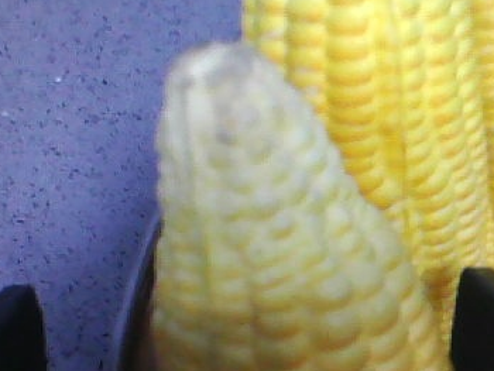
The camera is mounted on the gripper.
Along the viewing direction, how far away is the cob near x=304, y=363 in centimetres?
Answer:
Around 9.1 cm.
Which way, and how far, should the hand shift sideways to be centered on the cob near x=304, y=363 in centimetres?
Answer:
Right by 0.7 cm.
